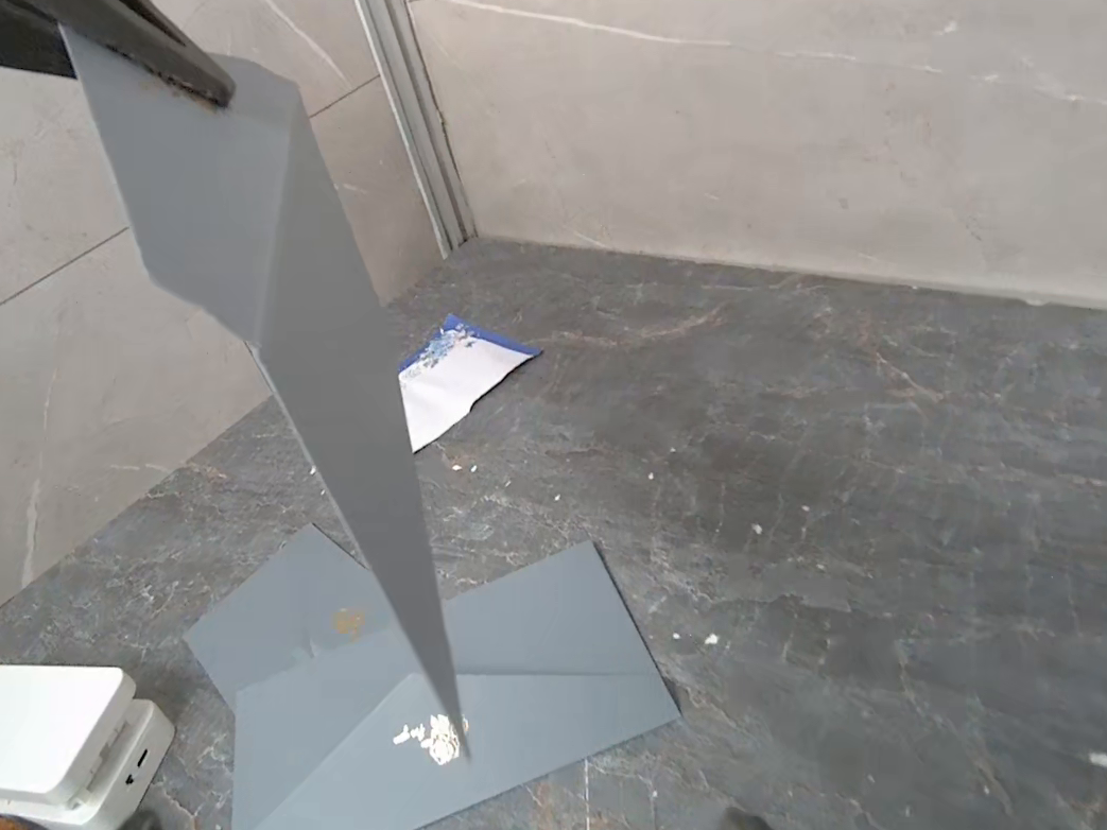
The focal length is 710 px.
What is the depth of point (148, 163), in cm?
16.0
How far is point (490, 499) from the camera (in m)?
0.466
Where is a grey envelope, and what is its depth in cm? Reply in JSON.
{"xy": [345, 781], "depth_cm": 34.6}
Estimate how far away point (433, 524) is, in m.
0.467
